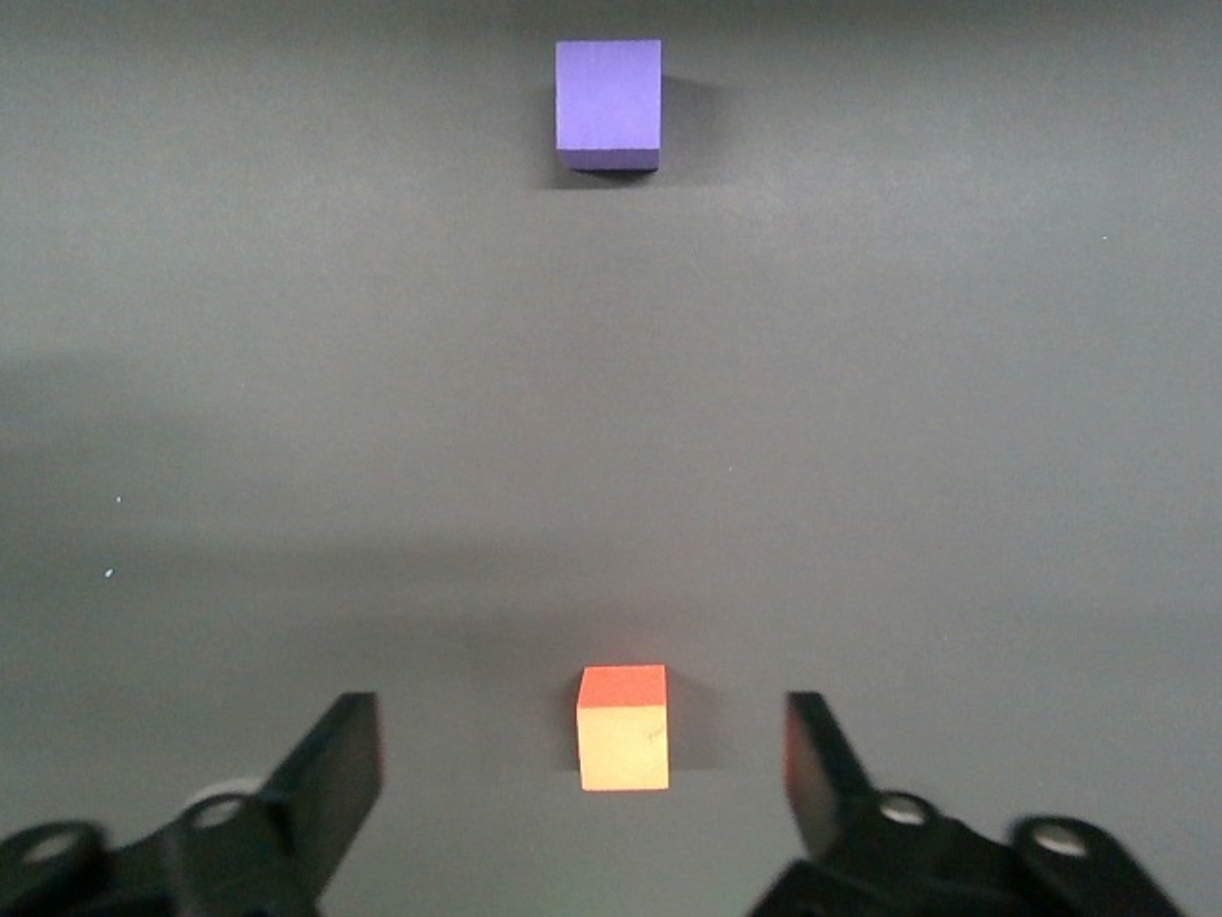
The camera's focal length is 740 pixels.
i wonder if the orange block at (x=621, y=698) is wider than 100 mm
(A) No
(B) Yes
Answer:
A
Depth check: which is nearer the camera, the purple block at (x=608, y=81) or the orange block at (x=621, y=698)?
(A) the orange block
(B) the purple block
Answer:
B
